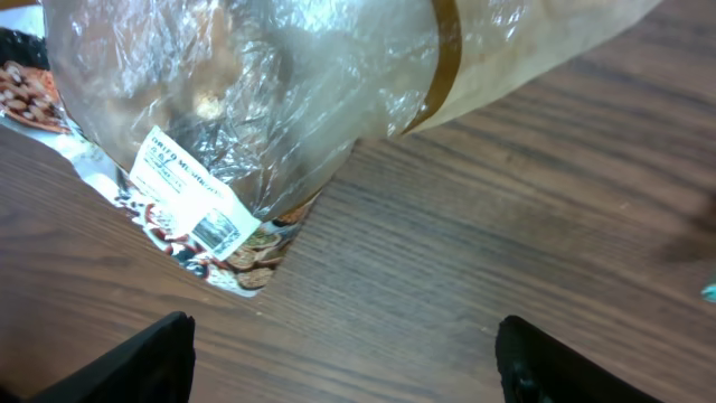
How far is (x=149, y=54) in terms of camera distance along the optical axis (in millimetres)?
116

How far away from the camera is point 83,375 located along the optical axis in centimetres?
6.3

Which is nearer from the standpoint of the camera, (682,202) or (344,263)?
(682,202)

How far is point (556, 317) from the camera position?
14.4 centimetres

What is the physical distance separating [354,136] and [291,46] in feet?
0.109

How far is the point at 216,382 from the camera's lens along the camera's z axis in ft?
0.736

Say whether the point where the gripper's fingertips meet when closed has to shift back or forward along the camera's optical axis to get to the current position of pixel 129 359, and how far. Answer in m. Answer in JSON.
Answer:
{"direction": "back", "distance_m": 0.026}

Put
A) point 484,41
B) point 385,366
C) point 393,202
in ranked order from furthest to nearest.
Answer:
point 385,366 → point 393,202 → point 484,41

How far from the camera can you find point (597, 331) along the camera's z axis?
14.1 cm

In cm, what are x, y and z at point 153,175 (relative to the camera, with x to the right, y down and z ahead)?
(-7.3, -0.9, 13.1)

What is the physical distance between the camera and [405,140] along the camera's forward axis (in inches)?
5.31

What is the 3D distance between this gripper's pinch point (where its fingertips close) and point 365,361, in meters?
0.098

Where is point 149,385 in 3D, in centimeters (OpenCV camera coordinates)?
(-4.4, 3.9, 7.6)

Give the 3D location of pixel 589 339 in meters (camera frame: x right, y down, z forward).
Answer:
(0.093, 0.056, 0.143)

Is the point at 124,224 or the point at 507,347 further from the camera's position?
the point at 124,224

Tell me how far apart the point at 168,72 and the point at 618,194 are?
0.507ft

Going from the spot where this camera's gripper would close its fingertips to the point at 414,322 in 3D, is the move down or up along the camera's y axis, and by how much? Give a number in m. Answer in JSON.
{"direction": "down", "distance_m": 0.021}

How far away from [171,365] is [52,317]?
0.243 m

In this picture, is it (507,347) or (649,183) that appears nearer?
(507,347)

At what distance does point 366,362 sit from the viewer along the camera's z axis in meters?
0.182

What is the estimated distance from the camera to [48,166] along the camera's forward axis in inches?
7.69

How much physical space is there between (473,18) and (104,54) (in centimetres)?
11.9

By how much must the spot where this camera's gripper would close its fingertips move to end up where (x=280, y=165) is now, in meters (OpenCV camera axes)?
(-0.025, -0.046, 0.027)

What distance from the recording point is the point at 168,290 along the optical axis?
20.5 cm

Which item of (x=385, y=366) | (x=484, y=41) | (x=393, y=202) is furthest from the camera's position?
(x=385, y=366)

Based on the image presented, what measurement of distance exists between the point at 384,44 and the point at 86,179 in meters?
0.136

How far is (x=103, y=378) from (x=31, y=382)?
34.2cm
